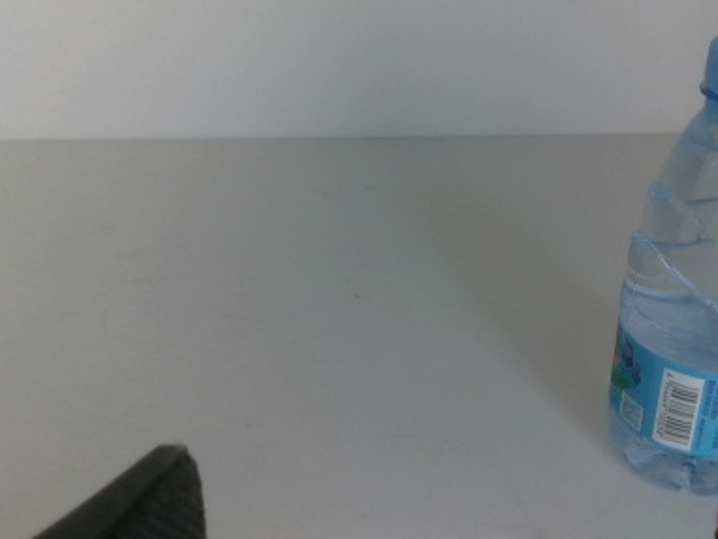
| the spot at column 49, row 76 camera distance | 609 mm |
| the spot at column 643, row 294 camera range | 286 mm |
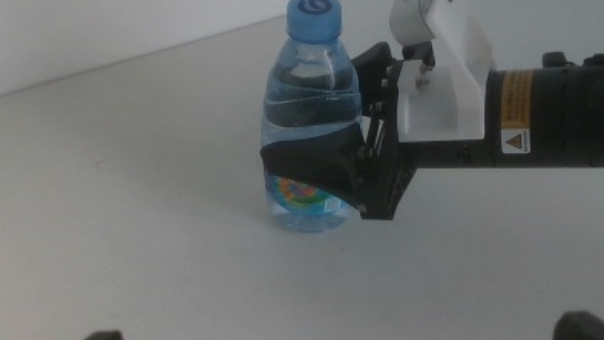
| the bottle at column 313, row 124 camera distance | 409 mm |
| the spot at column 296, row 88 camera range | 399 mm |
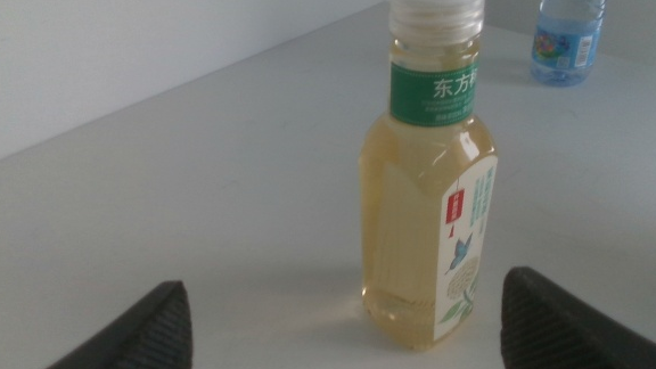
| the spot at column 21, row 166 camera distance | 511 mm |
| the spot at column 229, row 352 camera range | 318 mm |
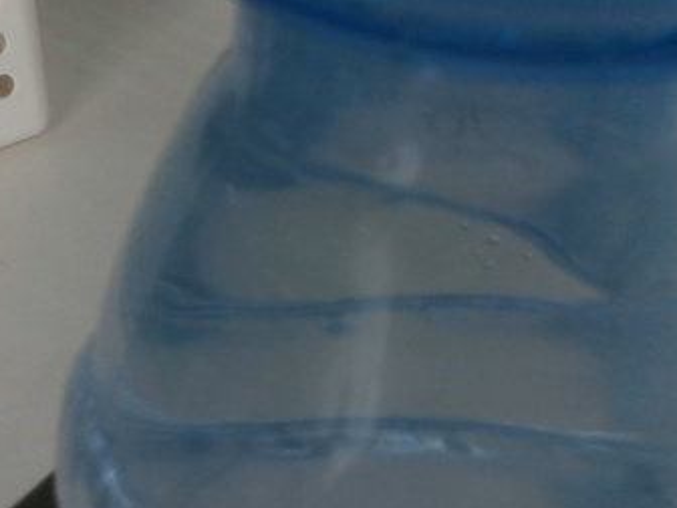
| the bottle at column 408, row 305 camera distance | 303 mm |
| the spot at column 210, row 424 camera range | 246 mm |
